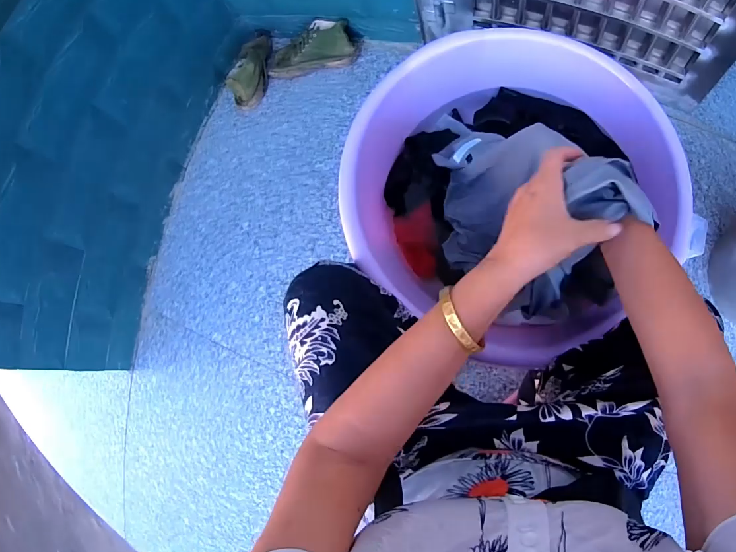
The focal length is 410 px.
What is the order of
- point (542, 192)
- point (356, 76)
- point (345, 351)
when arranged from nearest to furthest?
point (542, 192) → point (345, 351) → point (356, 76)

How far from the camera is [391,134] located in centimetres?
69.3

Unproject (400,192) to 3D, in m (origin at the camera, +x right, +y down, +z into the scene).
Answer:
(0.056, -0.147, 0.706)

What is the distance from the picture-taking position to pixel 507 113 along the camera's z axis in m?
0.70

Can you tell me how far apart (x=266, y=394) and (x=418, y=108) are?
648 mm

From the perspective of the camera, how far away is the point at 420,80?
25.32 inches

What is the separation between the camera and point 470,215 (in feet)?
2.19

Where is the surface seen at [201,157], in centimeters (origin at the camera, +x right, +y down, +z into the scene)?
(-43.8, -28.8, 94.6)

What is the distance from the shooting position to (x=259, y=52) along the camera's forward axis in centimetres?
85.0

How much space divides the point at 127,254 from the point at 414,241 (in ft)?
2.24

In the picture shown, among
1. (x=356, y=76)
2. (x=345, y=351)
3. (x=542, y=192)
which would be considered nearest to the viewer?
(x=542, y=192)

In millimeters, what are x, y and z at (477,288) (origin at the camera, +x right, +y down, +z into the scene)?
(80, 10, 292)

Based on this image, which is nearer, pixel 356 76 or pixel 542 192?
pixel 542 192

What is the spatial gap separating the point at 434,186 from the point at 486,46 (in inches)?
10.71

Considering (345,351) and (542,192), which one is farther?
(345,351)

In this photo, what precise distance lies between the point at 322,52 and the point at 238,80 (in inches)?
8.35

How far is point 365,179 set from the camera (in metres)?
0.64

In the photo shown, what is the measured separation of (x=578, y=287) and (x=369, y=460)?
50.2 centimetres

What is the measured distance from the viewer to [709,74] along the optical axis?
510 mm

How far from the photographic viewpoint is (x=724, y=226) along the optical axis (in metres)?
0.61

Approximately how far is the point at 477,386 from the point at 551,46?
62.6 cm

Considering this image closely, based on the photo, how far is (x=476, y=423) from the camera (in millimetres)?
399
